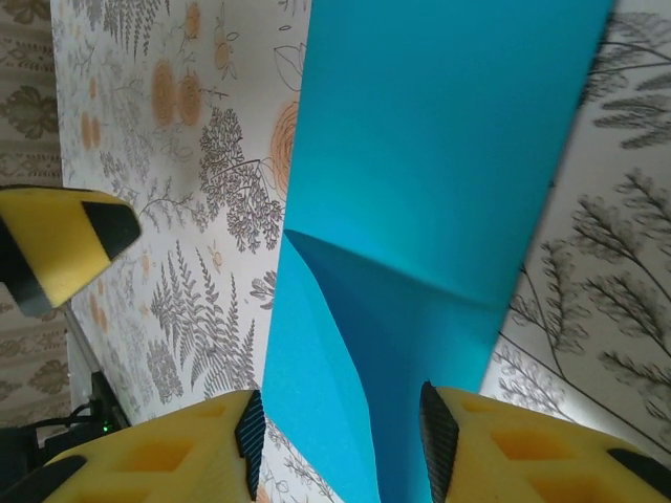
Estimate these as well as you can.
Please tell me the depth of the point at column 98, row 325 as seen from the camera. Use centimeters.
About 47.9 cm.
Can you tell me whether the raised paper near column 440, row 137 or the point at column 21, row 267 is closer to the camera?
The raised paper near column 440, row 137.
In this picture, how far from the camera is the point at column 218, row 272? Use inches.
About 8.9 in.
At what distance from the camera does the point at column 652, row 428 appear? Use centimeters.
About 8.4 cm.
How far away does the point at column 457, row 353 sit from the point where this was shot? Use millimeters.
About 117 mm.
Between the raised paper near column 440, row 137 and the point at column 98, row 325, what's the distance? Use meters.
About 0.495 m.
